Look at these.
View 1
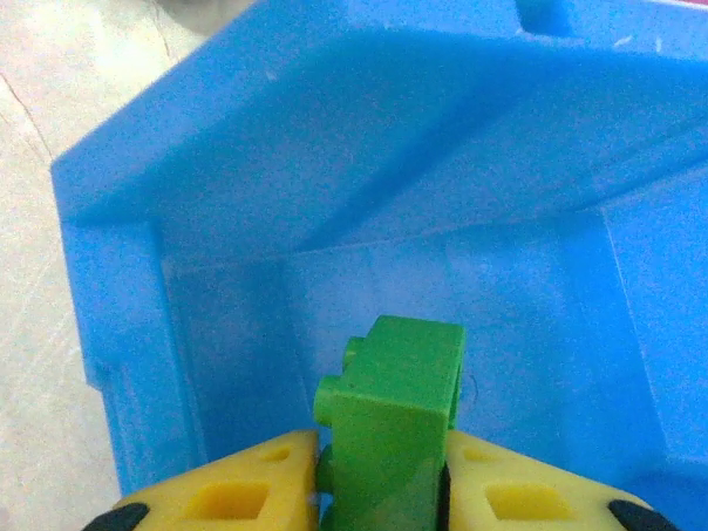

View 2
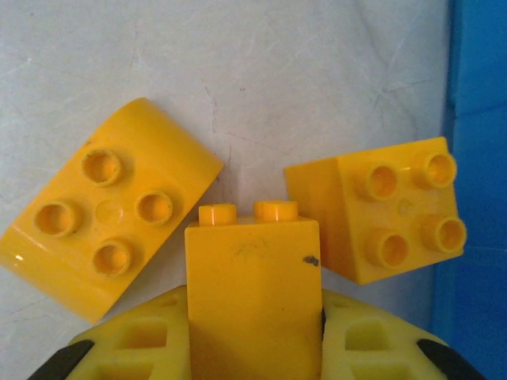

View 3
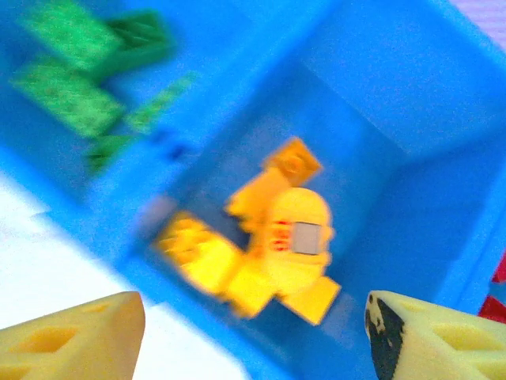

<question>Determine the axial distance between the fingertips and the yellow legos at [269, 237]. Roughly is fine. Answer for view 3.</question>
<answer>8cm forward.</answer>
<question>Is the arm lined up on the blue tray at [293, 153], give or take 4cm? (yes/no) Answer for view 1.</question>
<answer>no</answer>
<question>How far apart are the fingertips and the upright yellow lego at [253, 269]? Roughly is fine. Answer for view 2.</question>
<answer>My estimate: 3cm.</answer>
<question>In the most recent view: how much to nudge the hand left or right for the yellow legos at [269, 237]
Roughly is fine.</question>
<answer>Maybe 1cm to the right.</answer>
